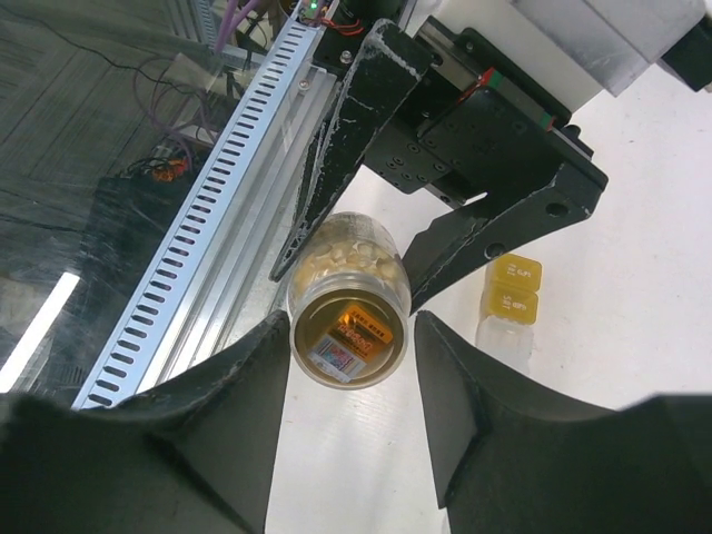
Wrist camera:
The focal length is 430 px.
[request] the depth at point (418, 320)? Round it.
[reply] 0.14 m.
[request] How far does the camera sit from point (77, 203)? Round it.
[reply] 0.37 m.
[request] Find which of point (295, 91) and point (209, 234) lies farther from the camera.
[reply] Point (295, 91).
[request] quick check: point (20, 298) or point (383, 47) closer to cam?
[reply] Point (383, 47).
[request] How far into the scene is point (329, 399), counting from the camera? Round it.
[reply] 0.33 m.
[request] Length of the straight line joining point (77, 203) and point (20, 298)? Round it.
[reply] 0.09 m.
